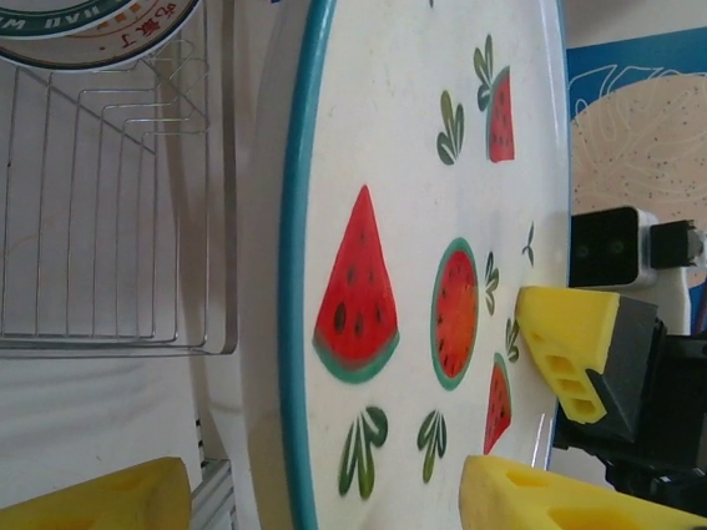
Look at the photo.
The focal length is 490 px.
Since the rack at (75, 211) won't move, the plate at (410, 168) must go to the left in the image to meet it.
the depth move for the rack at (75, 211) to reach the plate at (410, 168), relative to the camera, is closer
